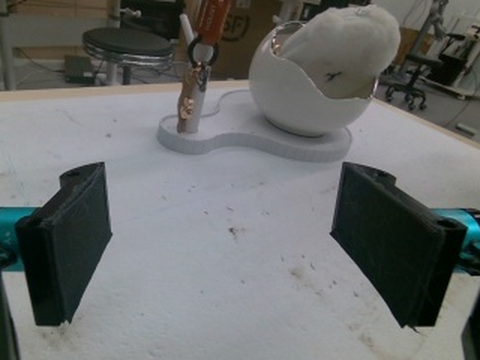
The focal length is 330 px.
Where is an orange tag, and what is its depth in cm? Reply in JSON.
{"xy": [212, 36], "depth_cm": 27.4}
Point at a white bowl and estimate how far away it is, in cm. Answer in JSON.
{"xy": [309, 114], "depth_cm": 33.0}
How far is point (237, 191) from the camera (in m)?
0.28
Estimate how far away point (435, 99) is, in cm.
342.6
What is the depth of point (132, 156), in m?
0.29
